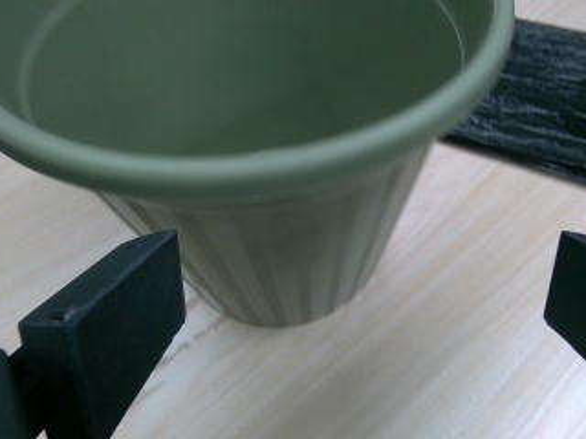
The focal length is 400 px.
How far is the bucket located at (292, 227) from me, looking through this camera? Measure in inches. 6.0
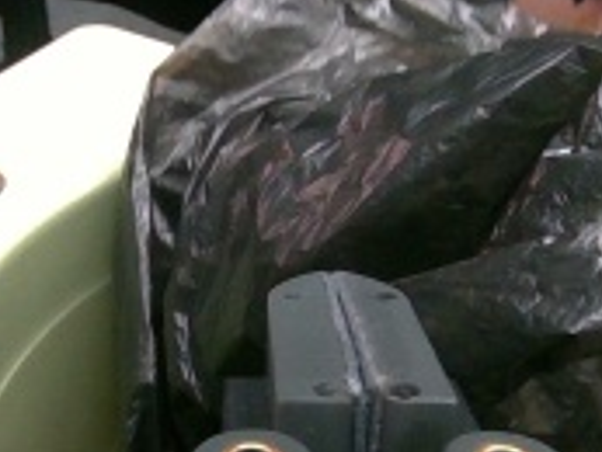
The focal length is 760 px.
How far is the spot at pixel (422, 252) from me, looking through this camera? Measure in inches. 6.6
